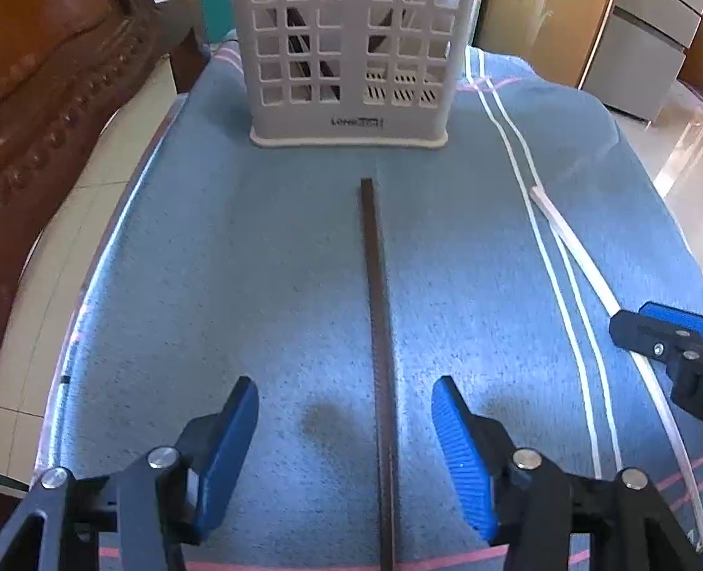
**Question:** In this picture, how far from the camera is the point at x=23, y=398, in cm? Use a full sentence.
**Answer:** The camera is separated from the point at x=23, y=398 by 50.9 centimeters.

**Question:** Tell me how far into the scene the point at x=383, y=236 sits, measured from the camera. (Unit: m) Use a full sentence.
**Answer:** The point at x=383, y=236 sits 0.192 meters from the camera.

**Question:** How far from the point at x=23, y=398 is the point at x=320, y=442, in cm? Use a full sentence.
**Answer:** The 3D distance between the point at x=320, y=442 and the point at x=23, y=398 comes to 73.7 centimeters.

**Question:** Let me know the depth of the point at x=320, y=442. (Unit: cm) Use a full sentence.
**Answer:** Looking through the camera, the point at x=320, y=442 is about 13.3 centimeters away.

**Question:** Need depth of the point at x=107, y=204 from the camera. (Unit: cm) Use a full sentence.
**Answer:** The distance between the lens and the point at x=107, y=204 is 79.2 centimeters.

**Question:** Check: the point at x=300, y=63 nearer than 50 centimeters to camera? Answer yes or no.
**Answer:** yes

